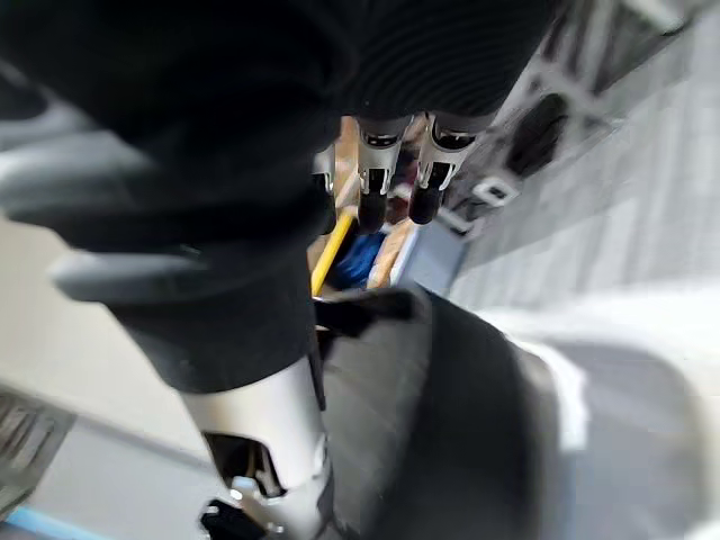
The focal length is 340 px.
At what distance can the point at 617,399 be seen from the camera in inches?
6.06

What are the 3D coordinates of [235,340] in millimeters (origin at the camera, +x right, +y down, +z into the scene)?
(-22, 11, 66)

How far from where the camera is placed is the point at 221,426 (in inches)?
2.78

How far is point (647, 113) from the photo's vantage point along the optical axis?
0.919 meters

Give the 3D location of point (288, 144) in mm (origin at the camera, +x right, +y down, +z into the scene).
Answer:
(-9, -21, 51)

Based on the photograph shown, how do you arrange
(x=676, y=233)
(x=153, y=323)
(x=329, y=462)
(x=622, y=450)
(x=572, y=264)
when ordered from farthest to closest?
(x=572, y=264) → (x=676, y=233) → (x=622, y=450) → (x=329, y=462) → (x=153, y=323)

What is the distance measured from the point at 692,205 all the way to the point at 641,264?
155mm

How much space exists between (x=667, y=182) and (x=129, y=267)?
1.107 metres

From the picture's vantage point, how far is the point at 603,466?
13.8 cm

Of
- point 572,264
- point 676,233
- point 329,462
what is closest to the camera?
point 329,462

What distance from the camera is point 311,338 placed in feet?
0.258

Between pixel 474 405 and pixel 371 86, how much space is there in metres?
0.136

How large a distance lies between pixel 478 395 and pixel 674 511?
8.1 centimetres

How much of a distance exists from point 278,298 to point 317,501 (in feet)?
0.193

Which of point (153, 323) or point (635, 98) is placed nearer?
point (153, 323)

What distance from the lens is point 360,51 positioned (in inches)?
2.41

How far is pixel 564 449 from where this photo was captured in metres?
0.144

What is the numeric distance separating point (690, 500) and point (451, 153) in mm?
165

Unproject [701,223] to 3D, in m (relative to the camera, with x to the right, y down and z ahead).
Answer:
(0.732, -0.125, 0.677)

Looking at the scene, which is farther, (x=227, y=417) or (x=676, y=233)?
(x=676, y=233)

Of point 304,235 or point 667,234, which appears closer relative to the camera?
point 304,235

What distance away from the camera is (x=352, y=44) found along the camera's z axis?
5.8 centimetres

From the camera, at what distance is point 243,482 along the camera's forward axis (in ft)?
0.247
